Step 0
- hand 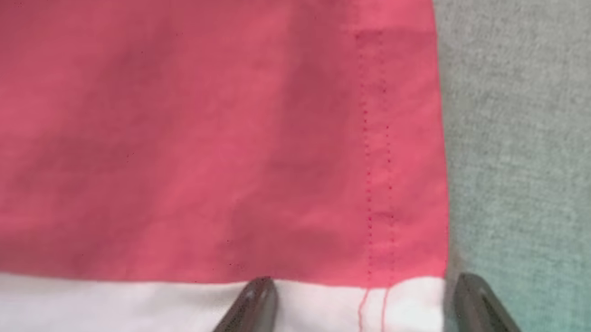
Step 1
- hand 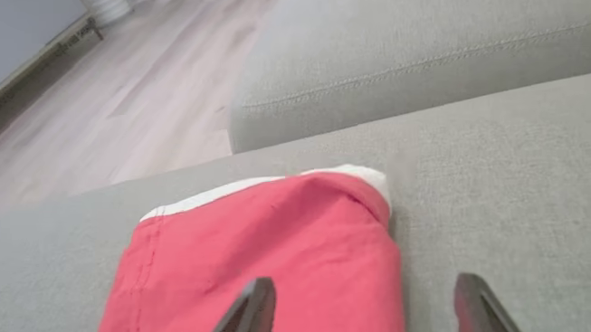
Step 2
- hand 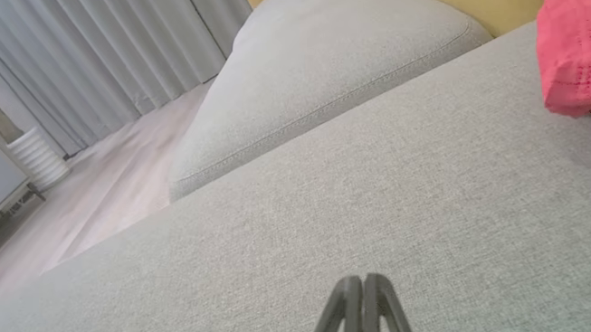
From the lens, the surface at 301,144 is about 17.2 inches away.
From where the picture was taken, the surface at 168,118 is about 132.5 inches away.
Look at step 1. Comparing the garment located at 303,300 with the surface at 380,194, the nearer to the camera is the garment located at 303,300.
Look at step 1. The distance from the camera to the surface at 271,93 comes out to 24.5 inches.
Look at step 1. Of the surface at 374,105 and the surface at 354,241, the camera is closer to the surface at 354,241.
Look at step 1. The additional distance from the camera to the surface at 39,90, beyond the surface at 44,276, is 93.7 inches.
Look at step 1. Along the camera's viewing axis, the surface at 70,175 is 64.1 inches out.
